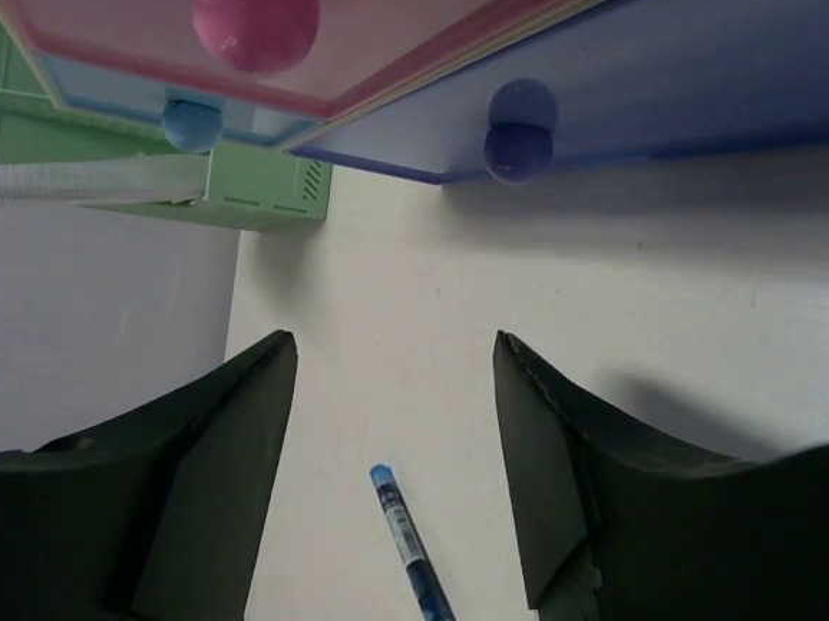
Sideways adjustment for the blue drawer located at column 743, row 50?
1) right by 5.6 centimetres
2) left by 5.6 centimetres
1
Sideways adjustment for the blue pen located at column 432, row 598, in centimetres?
Right by 1.3 centimetres
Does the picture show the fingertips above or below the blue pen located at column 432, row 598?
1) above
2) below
1
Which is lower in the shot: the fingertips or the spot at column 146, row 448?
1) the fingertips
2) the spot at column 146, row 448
2
